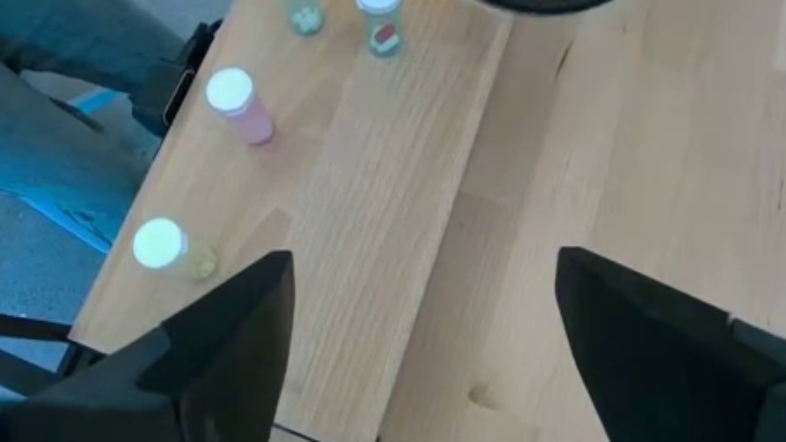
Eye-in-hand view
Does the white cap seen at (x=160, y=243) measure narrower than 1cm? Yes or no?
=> no
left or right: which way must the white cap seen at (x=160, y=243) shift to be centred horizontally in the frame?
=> right
